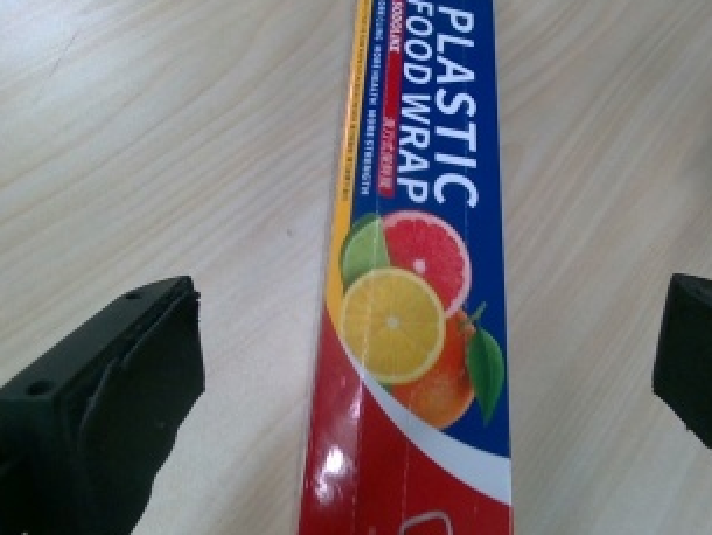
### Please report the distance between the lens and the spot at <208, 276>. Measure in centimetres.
19.2 centimetres

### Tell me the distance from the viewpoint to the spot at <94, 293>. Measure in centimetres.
18.5 centimetres

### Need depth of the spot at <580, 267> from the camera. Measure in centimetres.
21.0 centimetres

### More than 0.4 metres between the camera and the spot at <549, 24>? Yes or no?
No

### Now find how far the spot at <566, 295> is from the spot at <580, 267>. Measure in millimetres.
15 millimetres

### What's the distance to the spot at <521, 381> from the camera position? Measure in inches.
7.4 inches

